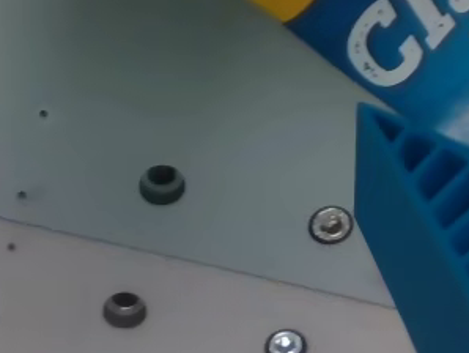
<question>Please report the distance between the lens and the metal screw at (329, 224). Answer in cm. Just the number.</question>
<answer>38.1</answer>
